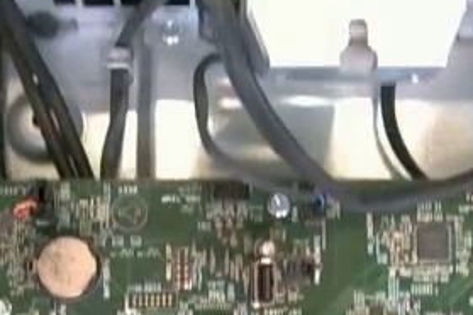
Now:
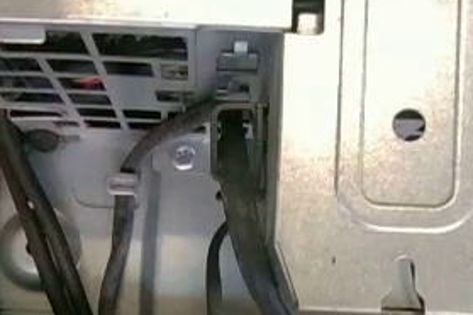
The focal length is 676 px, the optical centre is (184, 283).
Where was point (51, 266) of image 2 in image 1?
[56, 134]
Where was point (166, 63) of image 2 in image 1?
out of view
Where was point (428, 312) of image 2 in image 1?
[380, 62]
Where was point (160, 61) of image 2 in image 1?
out of view
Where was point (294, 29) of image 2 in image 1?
out of view
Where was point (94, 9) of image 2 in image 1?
out of view
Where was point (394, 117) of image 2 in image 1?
out of view
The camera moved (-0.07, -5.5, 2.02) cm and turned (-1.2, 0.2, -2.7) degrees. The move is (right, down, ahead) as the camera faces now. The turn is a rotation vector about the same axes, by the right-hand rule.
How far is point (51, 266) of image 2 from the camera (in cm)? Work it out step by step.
In image 1: (56, 134)
Lens distortion: small
Corrected for the turn = (56, 134) rotated by (1.2, -0.2, 2.7) degrees = (60, 113)
Disparity in y = 113 − 266 = -153 px
Pixels from centre = 113 − 283 = -170 px
Depth = (focal length × move down − pixels from centre × move ahead) ÷ disparity = (676 × (-5.5) − (-170) × 2.02) ÷ (-153) = (-3718 − (-343.4)) ÷ (-153) = -3374.6 ÷ (-153) = 22.1 cm
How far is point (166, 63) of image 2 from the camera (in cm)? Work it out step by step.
In image 1: out of view, so can't triangulate
Depth ≈ 15.2 cm
